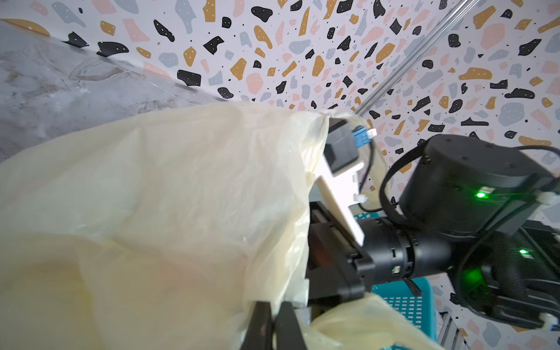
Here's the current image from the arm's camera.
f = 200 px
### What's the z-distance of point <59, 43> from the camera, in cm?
Looks like 34.3 centimetres.

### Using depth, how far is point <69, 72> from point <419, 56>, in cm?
The distance is about 96.5 centimetres.

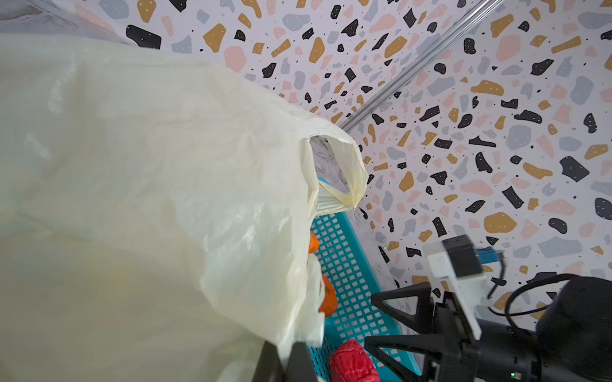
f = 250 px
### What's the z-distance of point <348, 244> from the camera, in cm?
Looks like 43.5 centimetres.

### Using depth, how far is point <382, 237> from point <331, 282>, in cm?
The distance is about 46.8 centimetres.

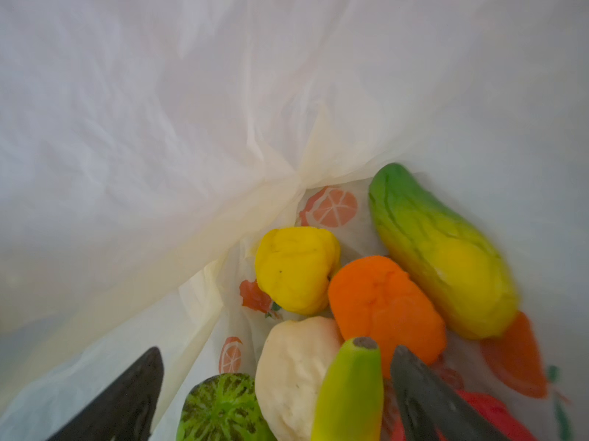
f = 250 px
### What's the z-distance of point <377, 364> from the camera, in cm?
Looks like 10.2 centimetres.

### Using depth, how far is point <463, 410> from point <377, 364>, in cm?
The distance is about 3.7 centimetres.

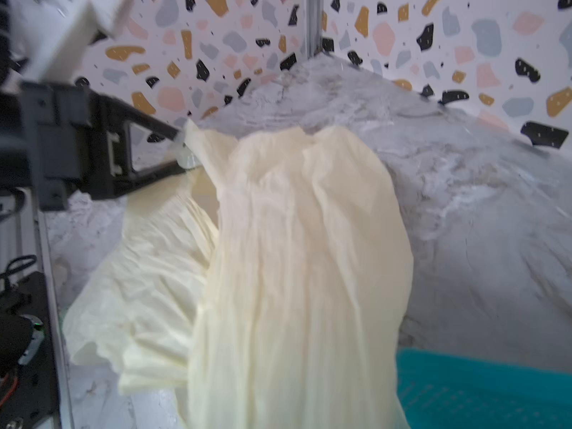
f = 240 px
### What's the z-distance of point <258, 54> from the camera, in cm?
Looks like 60.0 centimetres.

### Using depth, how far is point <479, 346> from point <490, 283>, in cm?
The distance is about 7.5 centimetres.

